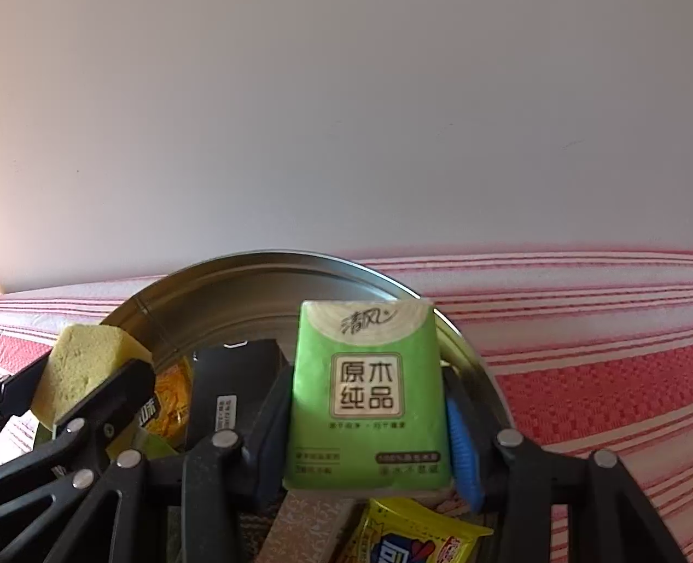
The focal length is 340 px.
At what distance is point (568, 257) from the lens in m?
0.26

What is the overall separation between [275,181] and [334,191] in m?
0.05

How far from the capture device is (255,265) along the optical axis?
8.34 inches

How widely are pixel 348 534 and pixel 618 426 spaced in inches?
7.01

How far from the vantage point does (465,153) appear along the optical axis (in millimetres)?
221

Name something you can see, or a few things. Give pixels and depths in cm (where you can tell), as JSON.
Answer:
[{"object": "orange packet", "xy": [173, 398]}, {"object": "patterned grey box", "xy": [303, 540], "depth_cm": 10.1}, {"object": "green tissue pack", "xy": [367, 392], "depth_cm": 8.9}, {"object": "basin", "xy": [244, 272], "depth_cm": 21.3}, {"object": "sponge", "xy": [84, 364], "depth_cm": 12.0}, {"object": "black box", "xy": [232, 386], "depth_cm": 14.1}]

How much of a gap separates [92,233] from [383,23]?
1.118 feet

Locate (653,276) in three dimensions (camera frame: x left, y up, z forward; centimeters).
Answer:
(-30.0, 0.8, 22.6)

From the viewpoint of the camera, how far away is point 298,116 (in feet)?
0.69

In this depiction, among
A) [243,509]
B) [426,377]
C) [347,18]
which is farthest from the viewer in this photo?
[347,18]

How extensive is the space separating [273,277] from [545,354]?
19.0 centimetres

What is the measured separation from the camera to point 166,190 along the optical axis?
0.25m

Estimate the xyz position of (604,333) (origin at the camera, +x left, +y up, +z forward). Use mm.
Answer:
(-195, -38, 198)

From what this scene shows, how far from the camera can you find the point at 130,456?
0.06 m

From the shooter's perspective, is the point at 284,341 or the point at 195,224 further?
the point at 195,224

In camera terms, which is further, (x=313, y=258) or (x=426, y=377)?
(x=313, y=258)

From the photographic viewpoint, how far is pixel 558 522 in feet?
0.36

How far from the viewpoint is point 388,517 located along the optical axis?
0.364 feet
